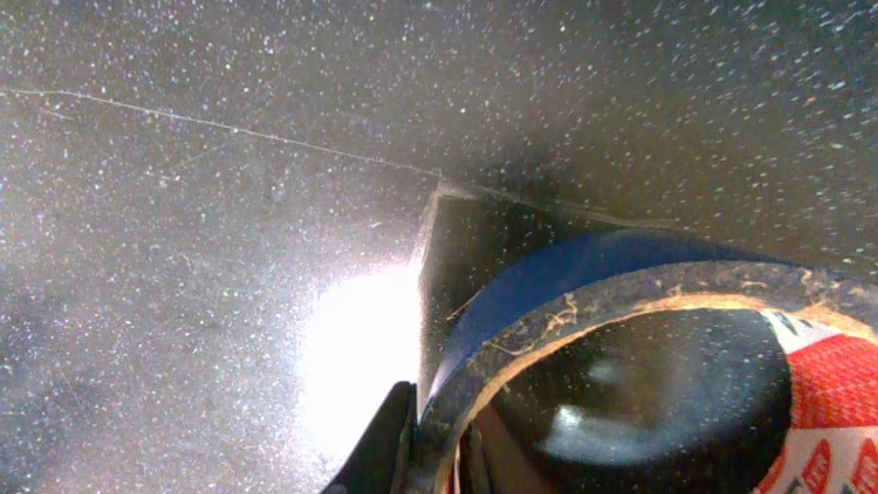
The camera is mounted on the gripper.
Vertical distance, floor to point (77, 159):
0 centimeters
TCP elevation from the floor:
2 centimeters
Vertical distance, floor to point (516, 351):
5 centimeters
